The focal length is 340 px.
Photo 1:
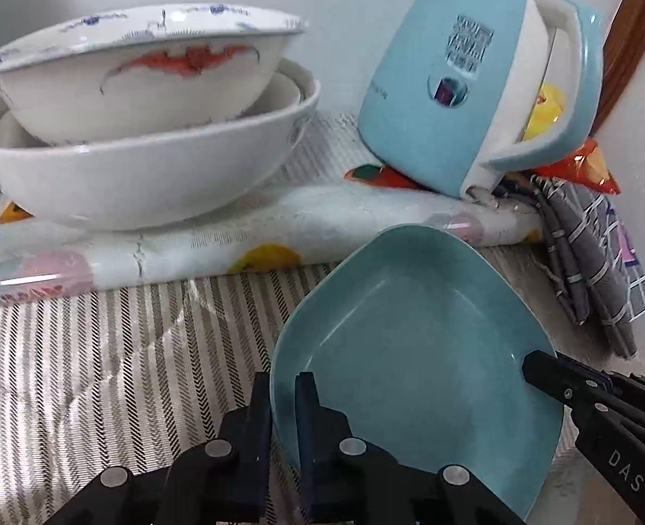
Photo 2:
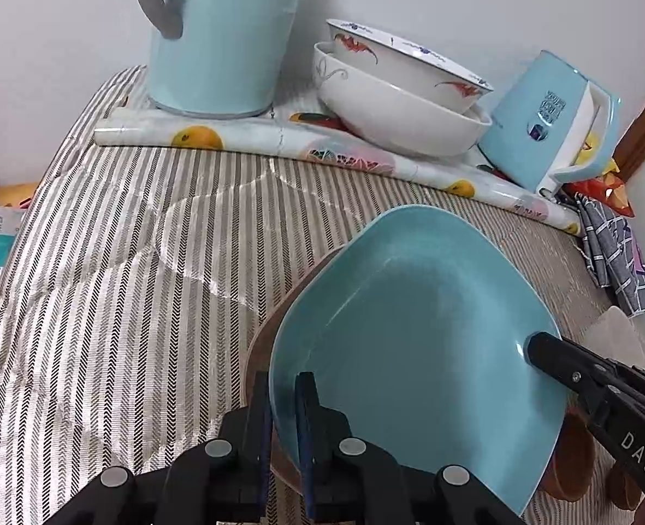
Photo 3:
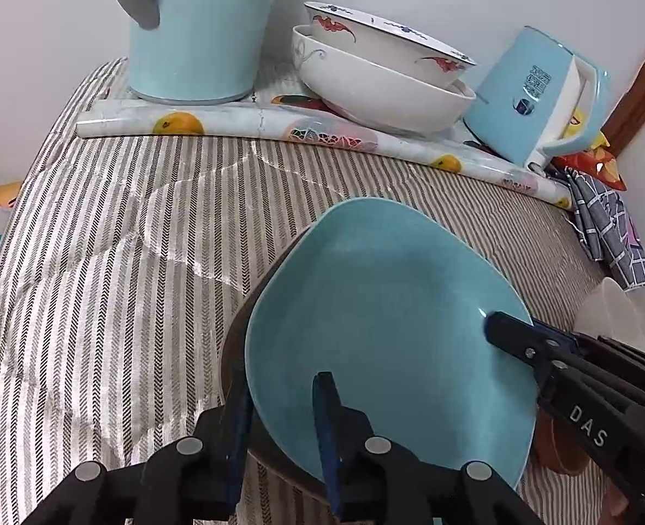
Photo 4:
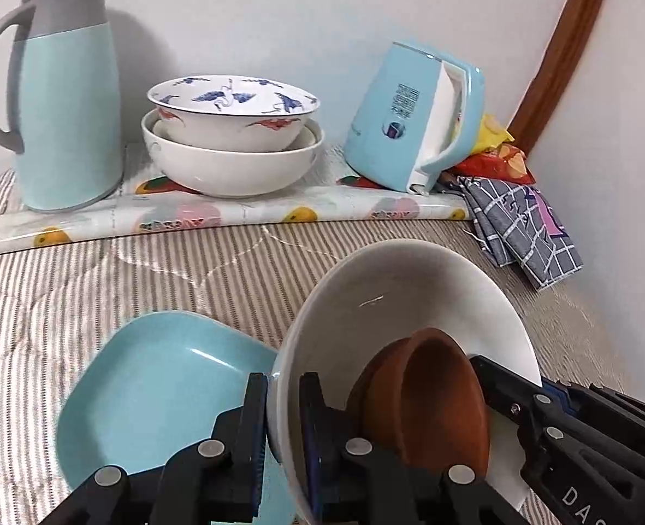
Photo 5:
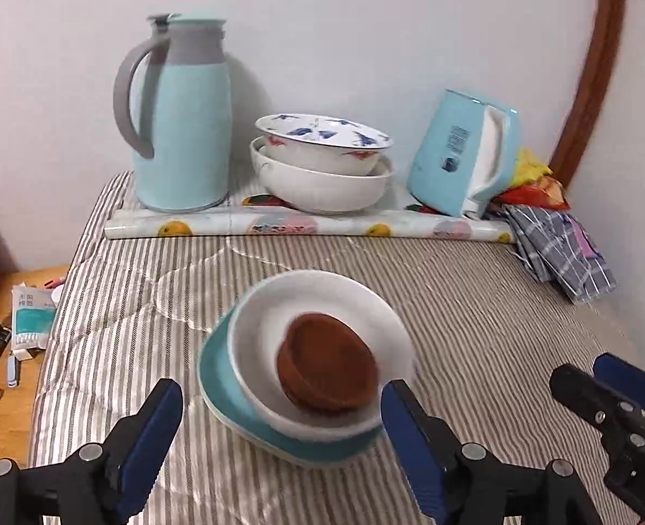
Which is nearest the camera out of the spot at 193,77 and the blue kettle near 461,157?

The spot at 193,77

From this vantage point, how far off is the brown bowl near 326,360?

217 mm

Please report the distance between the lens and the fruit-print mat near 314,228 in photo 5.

399 mm

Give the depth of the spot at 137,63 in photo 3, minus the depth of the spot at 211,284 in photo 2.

43 mm

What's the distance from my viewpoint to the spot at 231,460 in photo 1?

67 mm

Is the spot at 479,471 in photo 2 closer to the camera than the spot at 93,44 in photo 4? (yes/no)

Yes

